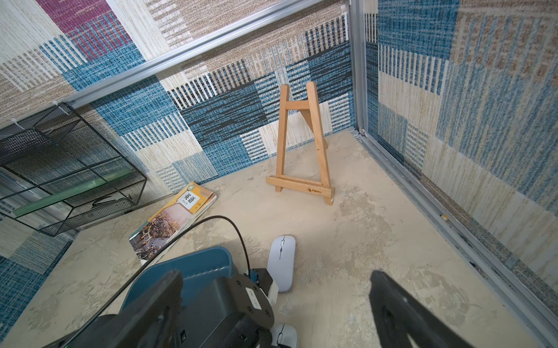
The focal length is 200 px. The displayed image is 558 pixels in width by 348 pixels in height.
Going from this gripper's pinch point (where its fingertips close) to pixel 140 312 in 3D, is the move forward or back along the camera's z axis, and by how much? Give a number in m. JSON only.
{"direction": "back", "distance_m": 0.026}

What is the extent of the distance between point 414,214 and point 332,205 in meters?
0.170

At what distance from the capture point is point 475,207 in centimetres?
37.1

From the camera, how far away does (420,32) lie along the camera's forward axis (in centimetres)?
36.2

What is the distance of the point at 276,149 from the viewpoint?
751 mm

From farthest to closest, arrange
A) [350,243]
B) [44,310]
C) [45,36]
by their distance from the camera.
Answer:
[44,310] → [45,36] → [350,243]

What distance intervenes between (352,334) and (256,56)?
0.639m

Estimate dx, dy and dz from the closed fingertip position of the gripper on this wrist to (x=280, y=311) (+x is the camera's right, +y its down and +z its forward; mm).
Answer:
(8, 194, 273)

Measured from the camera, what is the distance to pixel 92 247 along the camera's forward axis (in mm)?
696

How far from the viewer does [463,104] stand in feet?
1.071

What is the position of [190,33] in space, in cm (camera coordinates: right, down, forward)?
(-22.3, -33.9, 51.1)

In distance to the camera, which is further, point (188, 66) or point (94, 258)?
point (94, 258)

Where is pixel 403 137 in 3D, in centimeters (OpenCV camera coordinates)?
(34.0, -8.7, 52.1)

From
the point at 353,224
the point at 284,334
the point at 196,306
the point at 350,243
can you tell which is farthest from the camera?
the point at 353,224

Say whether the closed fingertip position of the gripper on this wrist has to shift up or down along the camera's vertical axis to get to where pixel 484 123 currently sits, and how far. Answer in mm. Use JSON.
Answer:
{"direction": "up", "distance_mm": 122}

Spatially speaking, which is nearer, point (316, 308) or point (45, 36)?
point (316, 308)

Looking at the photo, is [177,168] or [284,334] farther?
[177,168]

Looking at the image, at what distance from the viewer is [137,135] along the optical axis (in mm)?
653

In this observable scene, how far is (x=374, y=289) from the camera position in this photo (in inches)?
3.63

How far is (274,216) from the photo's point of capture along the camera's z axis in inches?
20.86

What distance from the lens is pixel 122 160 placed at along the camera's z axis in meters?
0.679

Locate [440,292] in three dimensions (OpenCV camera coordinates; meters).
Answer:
(0.266, 0.181, 0.315)

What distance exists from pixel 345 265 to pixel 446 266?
164mm

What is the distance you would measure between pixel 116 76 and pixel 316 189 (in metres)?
0.590

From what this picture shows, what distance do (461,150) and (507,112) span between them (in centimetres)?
10.2

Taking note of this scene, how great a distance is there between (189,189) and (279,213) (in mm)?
386

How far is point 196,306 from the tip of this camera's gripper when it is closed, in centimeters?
13.9
